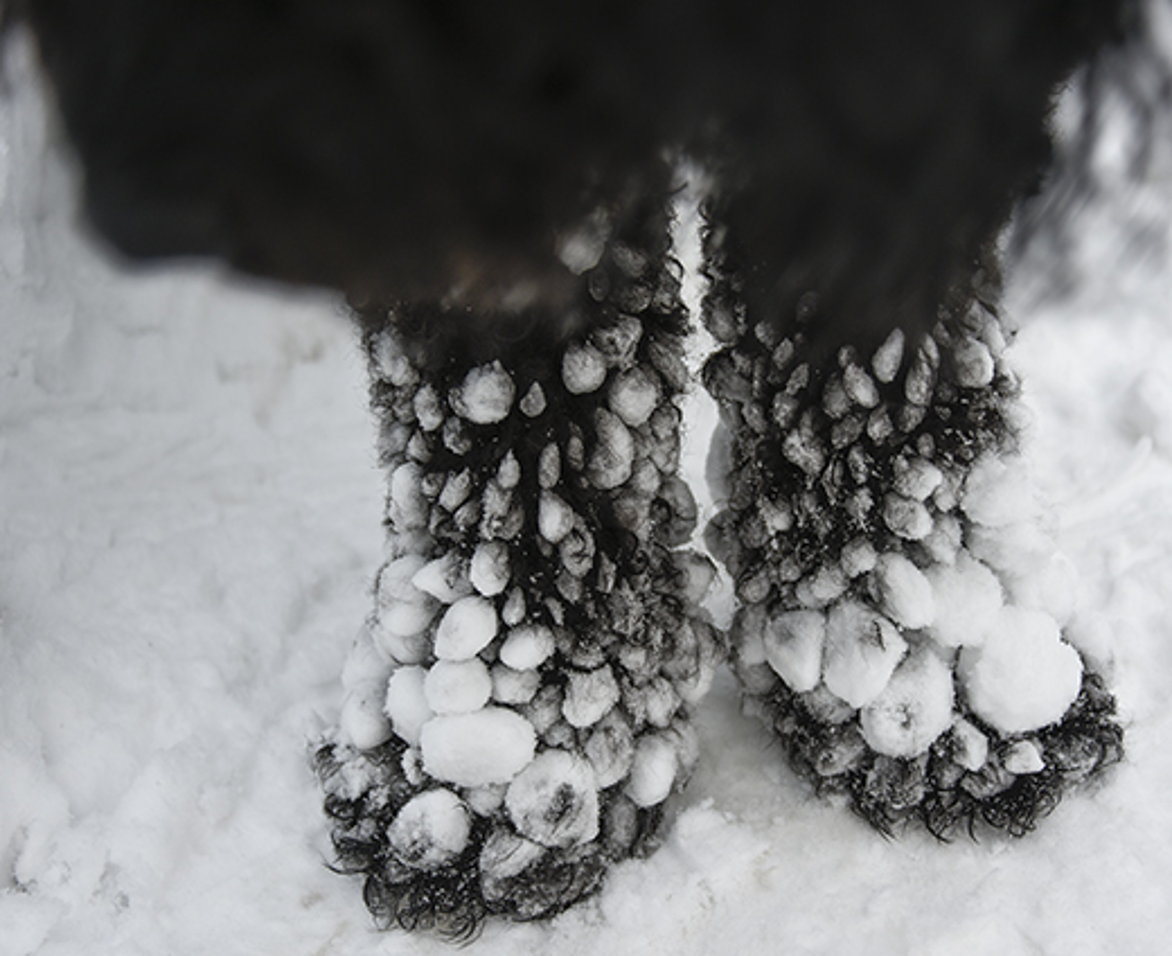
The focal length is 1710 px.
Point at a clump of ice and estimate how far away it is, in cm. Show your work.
Position in the image: (1022, 673)
Endpoints: (999, 729), (1044, 614)
Span in pixels = √((1044 - 999)² + (729 - 614)²) = 123 px
True span ≈ 3.0 cm
Distance = focal length × true span / span in pixels = 1710 × 3.0 / 123 = 41.7 cm
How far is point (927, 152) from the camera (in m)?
0.281
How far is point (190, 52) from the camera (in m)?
0.271
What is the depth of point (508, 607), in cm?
39.7
